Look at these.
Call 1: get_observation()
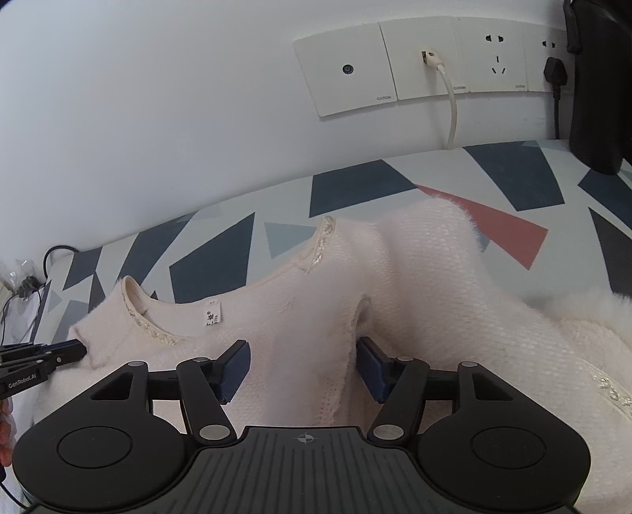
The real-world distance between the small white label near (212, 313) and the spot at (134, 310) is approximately 103 millimetres.
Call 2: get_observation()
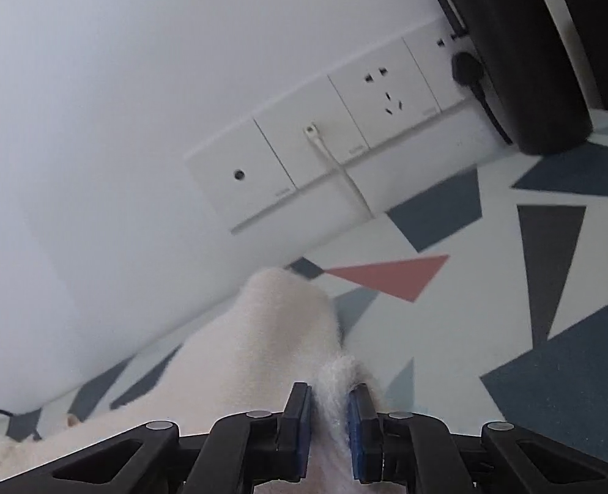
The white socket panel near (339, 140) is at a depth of 460 millimetres.
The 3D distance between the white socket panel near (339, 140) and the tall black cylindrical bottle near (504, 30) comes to 198 millimetres.
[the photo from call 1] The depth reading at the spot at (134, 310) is 270 millimetres.
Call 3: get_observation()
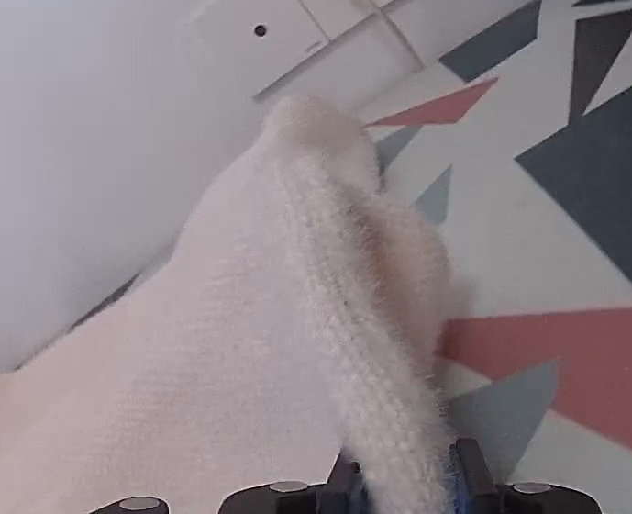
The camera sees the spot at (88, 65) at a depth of 604 millimetres.
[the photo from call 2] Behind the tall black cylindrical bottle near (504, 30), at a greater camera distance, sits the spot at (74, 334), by 196 millimetres.
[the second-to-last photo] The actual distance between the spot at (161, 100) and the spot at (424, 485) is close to 461 millimetres.
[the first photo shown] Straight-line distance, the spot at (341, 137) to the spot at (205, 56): 174 millimetres.
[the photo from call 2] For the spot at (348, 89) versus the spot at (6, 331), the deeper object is the spot at (6, 331).
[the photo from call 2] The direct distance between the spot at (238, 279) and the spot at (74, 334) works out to 239 millimetres.
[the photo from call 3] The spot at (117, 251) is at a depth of 676 millimetres.
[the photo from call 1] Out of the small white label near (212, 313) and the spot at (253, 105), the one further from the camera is the spot at (253, 105).
